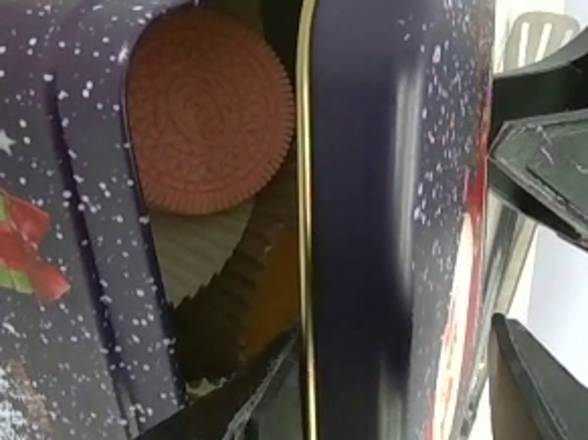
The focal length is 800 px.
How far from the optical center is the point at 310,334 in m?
0.131

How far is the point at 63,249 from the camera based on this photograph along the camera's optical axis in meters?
0.127

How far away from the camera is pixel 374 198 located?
0.119 m

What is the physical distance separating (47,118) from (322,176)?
0.039 metres

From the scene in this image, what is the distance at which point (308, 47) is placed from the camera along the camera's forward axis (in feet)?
0.383

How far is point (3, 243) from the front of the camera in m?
0.134

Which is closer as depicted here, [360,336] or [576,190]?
[360,336]

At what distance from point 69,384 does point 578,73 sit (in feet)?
0.834

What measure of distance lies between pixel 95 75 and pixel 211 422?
5.0 cm

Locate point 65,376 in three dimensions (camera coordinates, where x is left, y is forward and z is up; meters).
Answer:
(0.039, 0.144, -0.027)

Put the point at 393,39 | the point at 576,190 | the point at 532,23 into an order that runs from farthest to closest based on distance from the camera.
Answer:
the point at 532,23 > the point at 576,190 > the point at 393,39

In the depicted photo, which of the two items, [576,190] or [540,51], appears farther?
[540,51]

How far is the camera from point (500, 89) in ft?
1.011

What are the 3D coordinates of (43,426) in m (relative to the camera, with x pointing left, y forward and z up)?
(0.047, 0.157, -0.039)

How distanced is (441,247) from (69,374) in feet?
0.241

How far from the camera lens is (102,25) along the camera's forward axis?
0.115 metres

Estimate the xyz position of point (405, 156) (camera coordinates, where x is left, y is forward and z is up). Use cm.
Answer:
(-1.7, 11.7, 0.9)

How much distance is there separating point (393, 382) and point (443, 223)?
40 mm

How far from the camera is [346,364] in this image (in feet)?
0.428

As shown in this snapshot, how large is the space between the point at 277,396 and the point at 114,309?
36mm

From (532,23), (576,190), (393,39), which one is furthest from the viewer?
(532,23)

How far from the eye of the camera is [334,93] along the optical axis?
0.377ft
